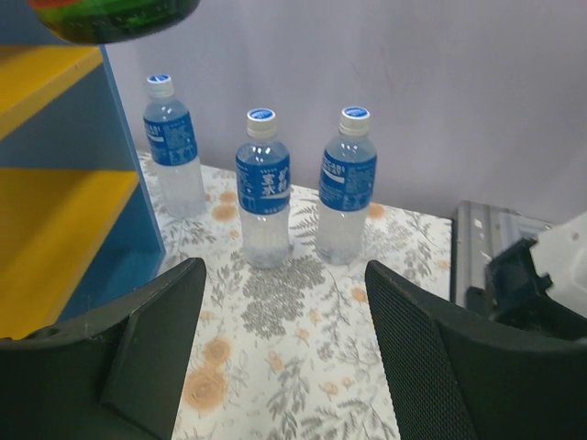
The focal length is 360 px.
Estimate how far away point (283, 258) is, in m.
0.49
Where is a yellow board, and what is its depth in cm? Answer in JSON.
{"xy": [60, 214], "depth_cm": 34.6}
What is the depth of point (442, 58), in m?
0.47
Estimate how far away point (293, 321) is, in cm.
42.7
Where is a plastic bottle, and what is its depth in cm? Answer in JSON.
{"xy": [349, 159], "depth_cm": 39.3}
